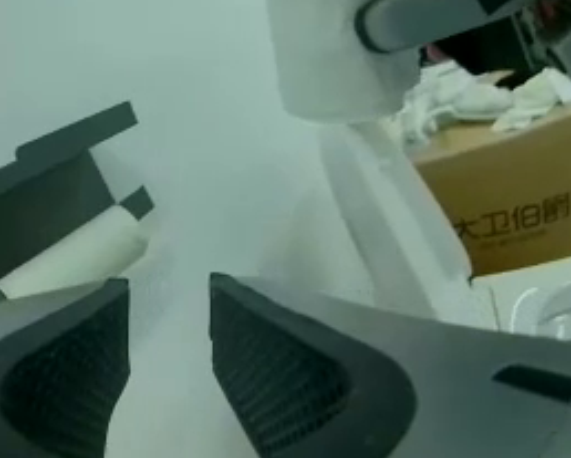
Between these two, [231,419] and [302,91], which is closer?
[302,91]

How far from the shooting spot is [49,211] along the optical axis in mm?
247

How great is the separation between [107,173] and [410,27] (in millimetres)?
292

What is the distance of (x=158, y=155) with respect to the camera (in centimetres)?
36.8

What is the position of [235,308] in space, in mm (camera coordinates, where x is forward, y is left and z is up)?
(108, 14, -25)

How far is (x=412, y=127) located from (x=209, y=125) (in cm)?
87.8

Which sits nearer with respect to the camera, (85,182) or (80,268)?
(80,268)

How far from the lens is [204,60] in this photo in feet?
1.545

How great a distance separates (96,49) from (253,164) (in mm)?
323

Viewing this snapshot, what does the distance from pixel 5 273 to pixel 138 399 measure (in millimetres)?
191

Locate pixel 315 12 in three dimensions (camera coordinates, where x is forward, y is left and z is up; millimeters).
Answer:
(138, -20, 96)

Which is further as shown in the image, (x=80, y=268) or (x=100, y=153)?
(x=100, y=153)

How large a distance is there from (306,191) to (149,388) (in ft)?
1.635

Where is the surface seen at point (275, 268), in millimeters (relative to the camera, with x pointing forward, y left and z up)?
(584, 15, -65)

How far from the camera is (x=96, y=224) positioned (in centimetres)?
21.7

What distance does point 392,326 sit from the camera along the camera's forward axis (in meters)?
0.093

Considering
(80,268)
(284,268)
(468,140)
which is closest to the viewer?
(80,268)

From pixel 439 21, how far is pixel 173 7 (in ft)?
1.450

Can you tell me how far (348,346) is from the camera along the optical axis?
86 mm

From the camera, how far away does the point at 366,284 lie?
95.3 centimetres

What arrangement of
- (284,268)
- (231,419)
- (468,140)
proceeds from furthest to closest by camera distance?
(468,140), (284,268), (231,419)

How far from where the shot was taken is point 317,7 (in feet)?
0.446

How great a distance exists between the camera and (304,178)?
73.7 centimetres
